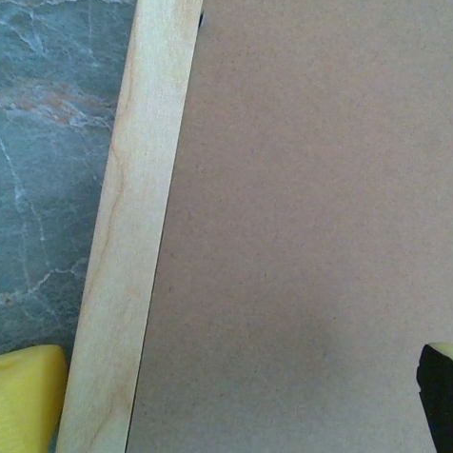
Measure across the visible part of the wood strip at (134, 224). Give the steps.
True size ≈ 1.4 cm
Endpoints: (97, 218), (161, 229)
Size in pixels = sqrt((161 - 97)^2 + (229 - 218)^2) = 65 px
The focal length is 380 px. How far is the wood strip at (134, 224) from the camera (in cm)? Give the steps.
Depth = focal length * true size / size in pixels = 380 * 1.4 / 65 = 8.2 cm
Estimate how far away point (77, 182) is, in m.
0.096
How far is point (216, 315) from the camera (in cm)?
11.0
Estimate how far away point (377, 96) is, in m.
0.130
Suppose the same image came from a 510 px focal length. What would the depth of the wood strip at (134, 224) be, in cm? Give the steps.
Depth = focal length * true size / size in pixels = 510 * 1.4 / 65 = 11.0 cm
